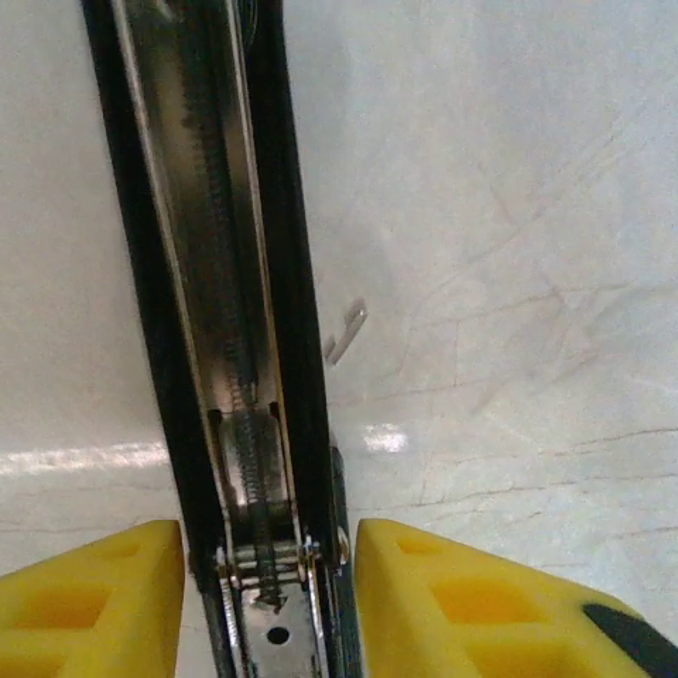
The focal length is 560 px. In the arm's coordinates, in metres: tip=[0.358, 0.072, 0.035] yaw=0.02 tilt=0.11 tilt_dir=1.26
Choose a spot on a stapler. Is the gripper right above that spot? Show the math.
Stapler: pixel (222, 283)
Spot straight below the gripper: (266, 550)
Error right in the picture ≈ -0.005 m
Error up in the picture ≈ 0.046 m
Picture right, in the arm's axes = (cos(yaw), sin(yaw)) = (cos(0.02), sin(0.02)) = (1.000, 0.020)
Picture up, in the arm's axes = (-sin(yaw), cos(yaw)) = (-0.020, 1.000)
Move = error right × picture right + error up × picture up = -0.005 × (1.000, 0.020) + 0.046 × (-0.020, 1.000) = (-0.006, 0.046) m
Target = tip + move = (0.358, 0.072) + (-0.006, 0.046) = (0.352, 0.118) m
Distance to move = √((-0.006)² + 0.046²) = 0.046 m
Lined up (within 0.02 m)? 0.046 ≥ 0.02, so no
